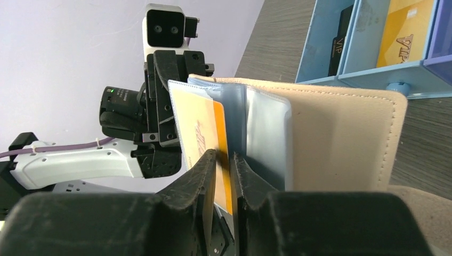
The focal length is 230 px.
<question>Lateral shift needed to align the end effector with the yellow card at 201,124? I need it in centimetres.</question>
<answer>1.3 left</answer>
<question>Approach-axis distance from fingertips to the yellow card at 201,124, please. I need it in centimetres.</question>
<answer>1.0</answer>
